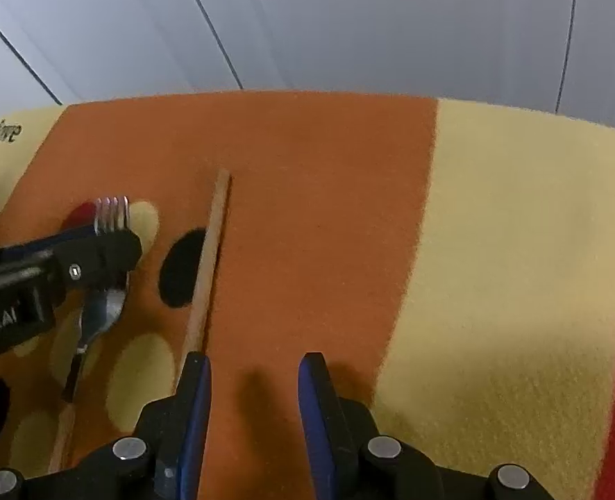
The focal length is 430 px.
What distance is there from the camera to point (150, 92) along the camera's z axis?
2.204ft

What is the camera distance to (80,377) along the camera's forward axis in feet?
0.519

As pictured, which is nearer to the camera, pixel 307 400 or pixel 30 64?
pixel 307 400

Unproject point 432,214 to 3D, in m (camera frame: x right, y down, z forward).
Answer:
(0.048, -0.014, 0.160)

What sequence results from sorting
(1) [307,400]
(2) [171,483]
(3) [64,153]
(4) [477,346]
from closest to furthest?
(2) [171,483] → (1) [307,400] → (4) [477,346] → (3) [64,153]

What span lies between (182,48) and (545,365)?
605mm

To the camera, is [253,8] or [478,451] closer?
[478,451]

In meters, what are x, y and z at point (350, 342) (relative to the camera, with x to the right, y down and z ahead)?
(0.015, 0.031, 0.143)

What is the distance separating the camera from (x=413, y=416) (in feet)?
0.415

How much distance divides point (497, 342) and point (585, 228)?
0.060m

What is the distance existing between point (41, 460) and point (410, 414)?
0.152m

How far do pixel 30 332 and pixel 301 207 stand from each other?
0.375 ft

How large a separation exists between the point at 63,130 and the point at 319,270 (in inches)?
8.82

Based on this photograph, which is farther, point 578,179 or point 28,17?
point 28,17

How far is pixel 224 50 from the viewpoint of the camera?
0.547 metres

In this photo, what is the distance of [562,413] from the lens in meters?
0.114

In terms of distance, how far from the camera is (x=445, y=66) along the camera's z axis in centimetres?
46.1

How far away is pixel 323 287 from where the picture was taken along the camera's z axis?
0.156 metres

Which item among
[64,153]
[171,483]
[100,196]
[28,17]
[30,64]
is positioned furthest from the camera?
[30,64]

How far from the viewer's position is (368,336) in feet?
0.470

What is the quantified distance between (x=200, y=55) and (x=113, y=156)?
41.0cm

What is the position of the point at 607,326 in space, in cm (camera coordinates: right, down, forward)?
(10.7, 2.6, 12.3)

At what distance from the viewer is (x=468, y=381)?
0.419ft
